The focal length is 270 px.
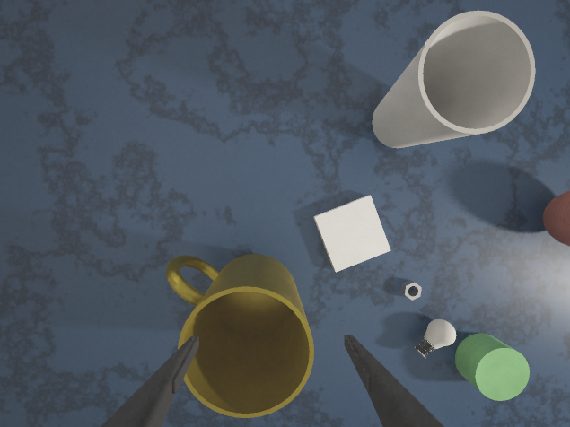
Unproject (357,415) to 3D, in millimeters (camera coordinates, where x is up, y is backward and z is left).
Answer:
(-214, -281, -77)

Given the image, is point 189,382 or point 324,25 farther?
point 324,25

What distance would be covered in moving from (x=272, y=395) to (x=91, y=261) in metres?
0.213

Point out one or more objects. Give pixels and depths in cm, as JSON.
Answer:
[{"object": "cup", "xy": [459, 82], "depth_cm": 21.9}, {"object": "tile", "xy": [352, 233], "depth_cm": 26.3}, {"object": "cylinder", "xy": [492, 367], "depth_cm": 25.7}, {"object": "bulb", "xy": [436, 336], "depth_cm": 26.1}, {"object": "mug", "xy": [245, 335], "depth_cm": 26.5}, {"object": "nut", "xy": [414, 293], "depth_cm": 27.4}]

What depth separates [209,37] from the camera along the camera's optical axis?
25.5 cm

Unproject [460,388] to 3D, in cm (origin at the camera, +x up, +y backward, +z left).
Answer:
(-18.6, -28.7, -18.5)

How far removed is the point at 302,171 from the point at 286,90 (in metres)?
0.080

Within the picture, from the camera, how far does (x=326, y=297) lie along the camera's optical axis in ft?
0.897

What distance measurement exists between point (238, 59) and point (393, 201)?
205 millimetres

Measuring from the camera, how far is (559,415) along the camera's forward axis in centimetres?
29.5

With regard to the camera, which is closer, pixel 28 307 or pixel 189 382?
pixel 189 382

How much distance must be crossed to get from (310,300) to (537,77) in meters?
0.316

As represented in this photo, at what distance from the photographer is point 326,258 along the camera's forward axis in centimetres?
27.2

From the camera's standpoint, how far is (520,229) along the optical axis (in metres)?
0.283

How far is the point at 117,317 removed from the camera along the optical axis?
0.261 m

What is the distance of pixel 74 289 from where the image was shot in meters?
0.257

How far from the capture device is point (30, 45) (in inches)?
9.66
